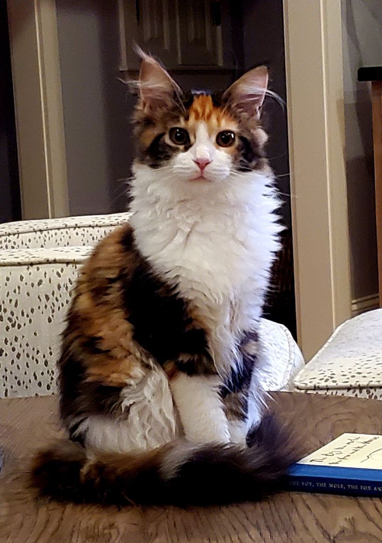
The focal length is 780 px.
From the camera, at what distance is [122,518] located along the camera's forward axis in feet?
2.49

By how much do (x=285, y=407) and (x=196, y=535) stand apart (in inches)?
19.4

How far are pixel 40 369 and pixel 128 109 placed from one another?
234 centimetres

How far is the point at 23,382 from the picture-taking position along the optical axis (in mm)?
1550

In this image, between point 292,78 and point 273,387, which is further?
point 292,78

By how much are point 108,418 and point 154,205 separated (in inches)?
10.9

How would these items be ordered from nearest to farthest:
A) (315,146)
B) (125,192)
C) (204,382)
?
(204,382)
(125,192)
(315,146)

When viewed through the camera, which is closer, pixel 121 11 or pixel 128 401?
pixel 128 401

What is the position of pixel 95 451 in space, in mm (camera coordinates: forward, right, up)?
(882, -108, -205)

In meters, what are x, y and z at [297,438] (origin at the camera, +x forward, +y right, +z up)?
(0.98, 0.14, -0.21)

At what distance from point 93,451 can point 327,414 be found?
1.27 ft

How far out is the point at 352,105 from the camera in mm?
2707

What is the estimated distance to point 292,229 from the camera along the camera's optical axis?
9.05 feet

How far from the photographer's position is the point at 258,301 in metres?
1.01

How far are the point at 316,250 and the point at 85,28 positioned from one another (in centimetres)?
164

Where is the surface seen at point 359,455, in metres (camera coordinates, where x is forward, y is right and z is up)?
(0.85, 0.19, -0.20)

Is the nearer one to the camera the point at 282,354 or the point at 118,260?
the point at 118,260

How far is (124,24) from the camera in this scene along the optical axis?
353 cm

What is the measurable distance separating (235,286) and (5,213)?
11.0ft

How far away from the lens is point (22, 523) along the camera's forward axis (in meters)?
0.77

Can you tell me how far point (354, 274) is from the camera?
9.04 feet

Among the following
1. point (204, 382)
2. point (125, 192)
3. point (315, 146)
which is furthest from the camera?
point (315, 146)

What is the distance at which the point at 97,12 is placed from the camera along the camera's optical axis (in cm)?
357
